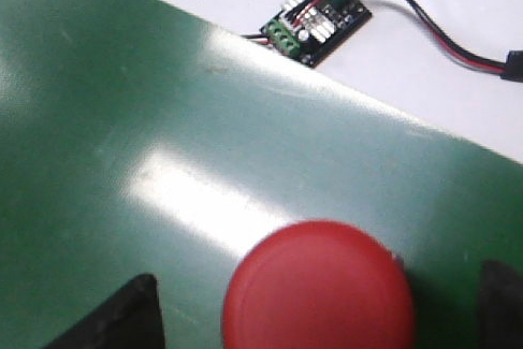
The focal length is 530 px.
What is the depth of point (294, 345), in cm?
10.3
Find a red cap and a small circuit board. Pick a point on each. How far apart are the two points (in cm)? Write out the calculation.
Red cap: pixel (319, 322), depth ≈ 10.4 cm
Small circuit board: pixel (317, 18), depth ≈ 26.9 cm
Gap in the image plane ≈ 10.5 cm
Depth gap = 26.9 − 10.4 = 16.5 cm
Straight-line distance = √(gap in the image plane² + depth gap²) = √(10.5² + 16.5²) = 19.6 cm
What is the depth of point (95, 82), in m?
0.205
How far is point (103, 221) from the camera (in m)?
0.190
